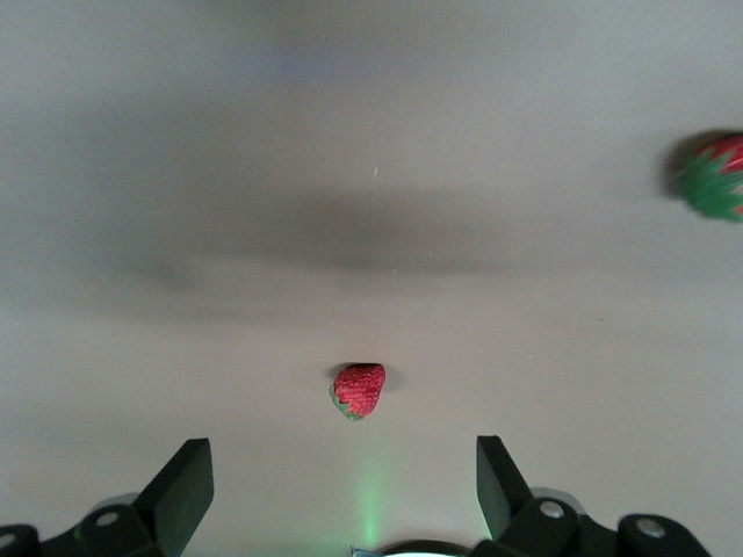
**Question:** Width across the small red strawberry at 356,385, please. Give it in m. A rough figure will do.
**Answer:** Looks like 0.03 metres.

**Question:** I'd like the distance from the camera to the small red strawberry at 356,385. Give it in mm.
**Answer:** About 282 millimetres.

